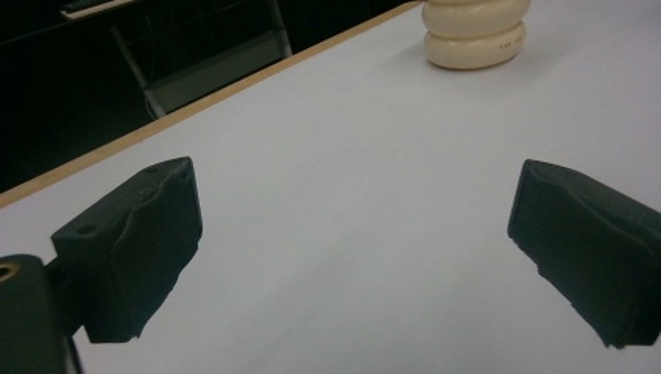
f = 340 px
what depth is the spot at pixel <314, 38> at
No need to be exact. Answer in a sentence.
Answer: Looking through the camera, the spot at pixel <314, 38> is about 76 inches away.
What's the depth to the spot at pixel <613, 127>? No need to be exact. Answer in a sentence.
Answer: Measured from the camera, the spot at pixel <613, 127> is 10 inches away.
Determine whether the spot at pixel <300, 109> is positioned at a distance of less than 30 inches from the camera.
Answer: yes
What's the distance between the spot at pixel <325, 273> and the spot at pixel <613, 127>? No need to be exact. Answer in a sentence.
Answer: The straight-line distance between the spot at pixel <325, 273> and the spot at pixel <613, 127> is 9 inches.
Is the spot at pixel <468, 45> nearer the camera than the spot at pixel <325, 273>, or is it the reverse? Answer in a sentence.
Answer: From the camera's viewpoint, the closer of the spot at pixel <468, 45> and the spot at pixel <325, 273> is the spot at pixel <325, 273>.
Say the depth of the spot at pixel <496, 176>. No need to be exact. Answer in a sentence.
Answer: The camera sees the spot at pixel <496, 176> at a depth of 9 inches.
